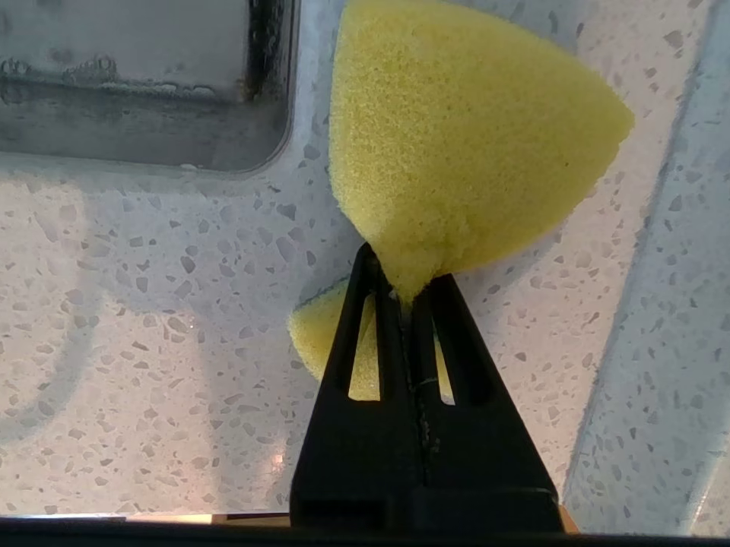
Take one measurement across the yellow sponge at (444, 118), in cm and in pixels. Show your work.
Actual span ≈ 5.7 cm
Edges: (334, 191), (556, 46)
Span in the image = √((556 - 334)² + (191 - 46)²) = 265 px
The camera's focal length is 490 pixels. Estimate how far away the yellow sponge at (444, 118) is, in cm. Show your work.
Distance from the camera = focal length · actual span / span in the image = 490 · 5.7 / 265 = 10.5 cm
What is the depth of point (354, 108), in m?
0.11
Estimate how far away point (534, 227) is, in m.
0.12
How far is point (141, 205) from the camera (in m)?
0.13
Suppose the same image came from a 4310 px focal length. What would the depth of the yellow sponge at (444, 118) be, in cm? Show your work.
Distance from the camera = focal length · actual span / span in the image = 4310 · 5.7 / 265 = 92.7 cm
